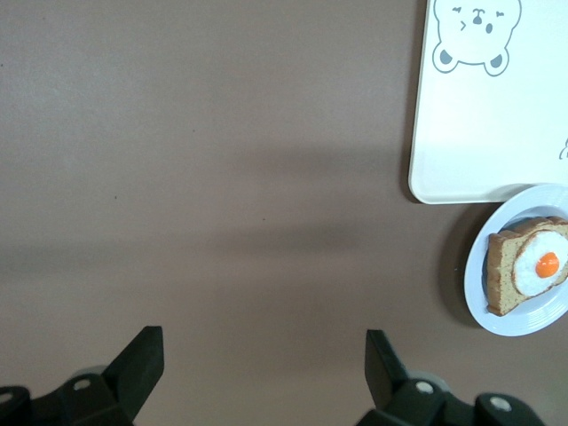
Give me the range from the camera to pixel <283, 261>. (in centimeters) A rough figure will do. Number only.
41
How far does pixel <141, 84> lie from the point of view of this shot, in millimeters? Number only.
334
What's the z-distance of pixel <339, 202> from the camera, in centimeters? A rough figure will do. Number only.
41
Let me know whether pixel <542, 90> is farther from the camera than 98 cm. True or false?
false
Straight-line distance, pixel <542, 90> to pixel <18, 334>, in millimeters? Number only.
682
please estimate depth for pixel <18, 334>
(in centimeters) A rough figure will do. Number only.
37
